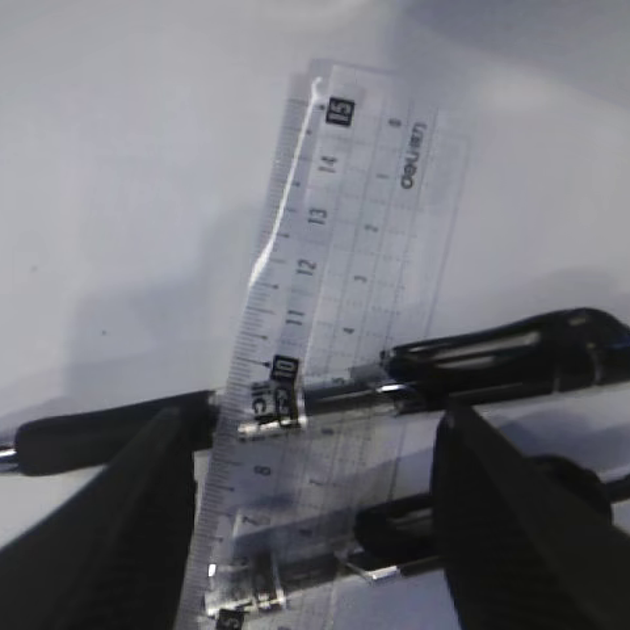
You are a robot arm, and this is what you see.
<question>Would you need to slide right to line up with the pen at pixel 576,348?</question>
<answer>yes</answer>
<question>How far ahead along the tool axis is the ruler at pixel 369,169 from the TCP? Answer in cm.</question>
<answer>3.4 cm</answer>
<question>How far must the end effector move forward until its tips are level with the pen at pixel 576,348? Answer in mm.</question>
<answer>10 mm</answer>
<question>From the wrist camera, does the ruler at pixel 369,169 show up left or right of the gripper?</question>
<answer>right</answer>
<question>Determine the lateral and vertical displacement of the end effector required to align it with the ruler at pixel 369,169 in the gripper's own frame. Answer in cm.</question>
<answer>right: 1.4 cm, up: 4.0 cm</answer>
